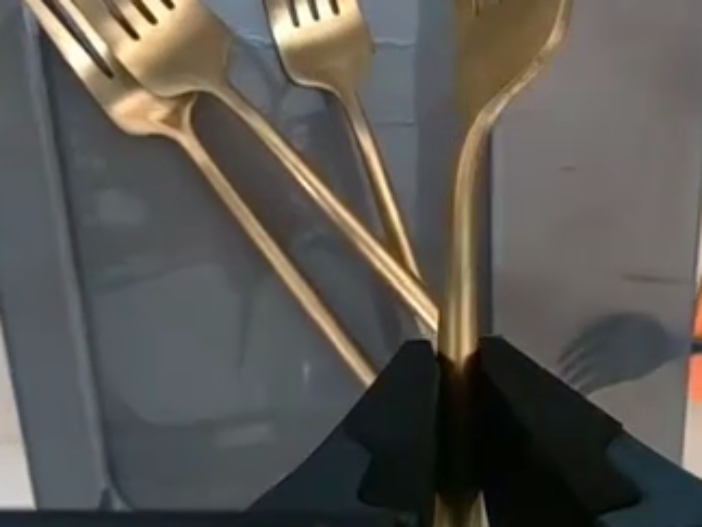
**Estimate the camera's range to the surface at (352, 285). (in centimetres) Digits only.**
21.2

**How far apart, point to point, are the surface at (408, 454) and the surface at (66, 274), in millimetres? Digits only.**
150

